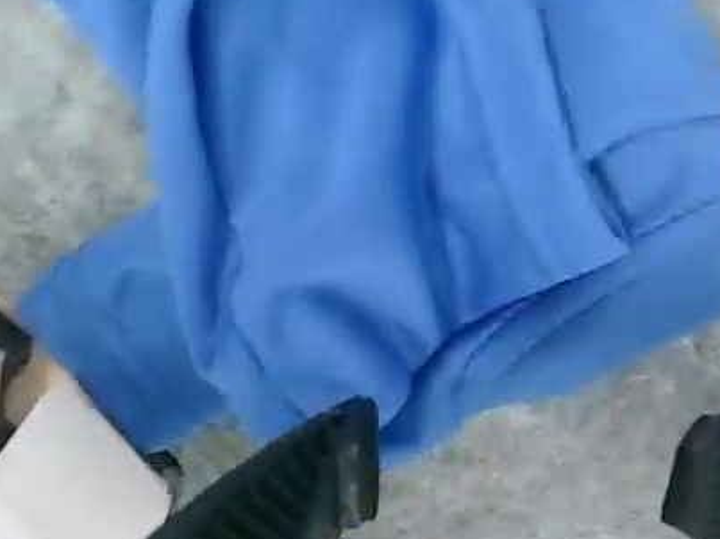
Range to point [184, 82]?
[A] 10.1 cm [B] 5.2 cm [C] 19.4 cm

[C] 19.4 cm

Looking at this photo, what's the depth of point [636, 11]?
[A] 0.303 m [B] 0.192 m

[B] 0.192 m

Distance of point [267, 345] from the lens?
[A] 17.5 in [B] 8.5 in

[B] 8.5 in

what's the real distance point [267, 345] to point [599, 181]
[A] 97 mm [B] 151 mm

[A] 97 mm

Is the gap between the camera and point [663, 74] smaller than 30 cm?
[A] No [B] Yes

[B] Yes

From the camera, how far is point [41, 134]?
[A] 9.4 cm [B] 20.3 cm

[B] 20.3 cm

